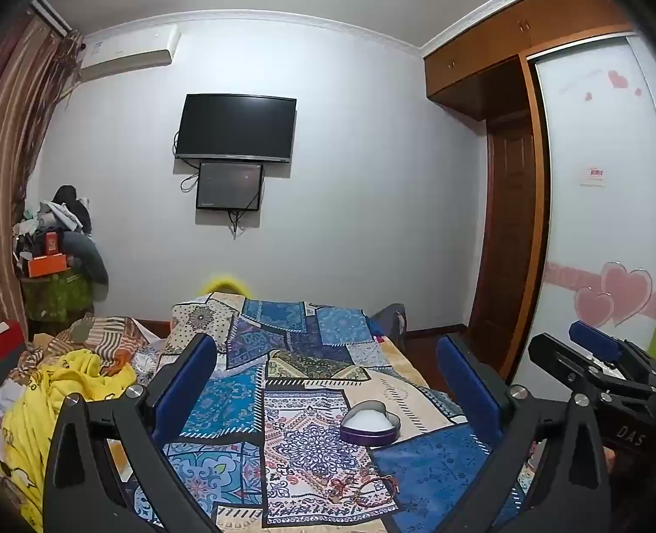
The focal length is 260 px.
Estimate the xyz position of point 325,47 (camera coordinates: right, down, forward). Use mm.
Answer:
(-15, -1613, 1443)

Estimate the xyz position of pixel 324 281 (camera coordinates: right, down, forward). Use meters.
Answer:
(-0.023, 0.101, 1.781)

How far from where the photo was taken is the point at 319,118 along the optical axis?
1.552 meters

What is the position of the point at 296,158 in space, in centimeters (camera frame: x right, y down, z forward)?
(-20.1, -68.5, 156.9)

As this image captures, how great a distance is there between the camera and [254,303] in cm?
103.7

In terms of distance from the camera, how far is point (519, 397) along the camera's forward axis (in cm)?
6.2

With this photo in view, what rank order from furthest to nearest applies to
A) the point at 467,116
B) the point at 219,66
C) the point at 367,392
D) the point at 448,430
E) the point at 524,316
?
1. the point at 467,116
2. the point at 219,66
3. the point at 524,316
4. the point at 367,392
5. the point at 448,430

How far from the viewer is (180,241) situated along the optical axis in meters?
1.458

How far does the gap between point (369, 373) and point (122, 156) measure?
1859 millimetres

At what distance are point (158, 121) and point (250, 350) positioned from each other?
158.1 cm

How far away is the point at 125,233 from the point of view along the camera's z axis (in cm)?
132.6

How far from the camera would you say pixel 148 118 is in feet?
4.006

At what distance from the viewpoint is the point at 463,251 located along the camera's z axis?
83.10 inches

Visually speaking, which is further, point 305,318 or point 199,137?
point 199,137

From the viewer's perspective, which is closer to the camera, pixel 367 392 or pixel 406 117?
pixel 367 392

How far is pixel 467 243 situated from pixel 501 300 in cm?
59.6

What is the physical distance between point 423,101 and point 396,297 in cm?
162.4

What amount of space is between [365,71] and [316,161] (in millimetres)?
866

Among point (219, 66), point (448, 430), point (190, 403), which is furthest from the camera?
point (219, 66)

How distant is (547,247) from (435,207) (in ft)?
3.517

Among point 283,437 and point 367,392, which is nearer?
point 283,437

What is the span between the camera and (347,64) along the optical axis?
151.4 cm

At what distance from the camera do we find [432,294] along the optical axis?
2089 mm
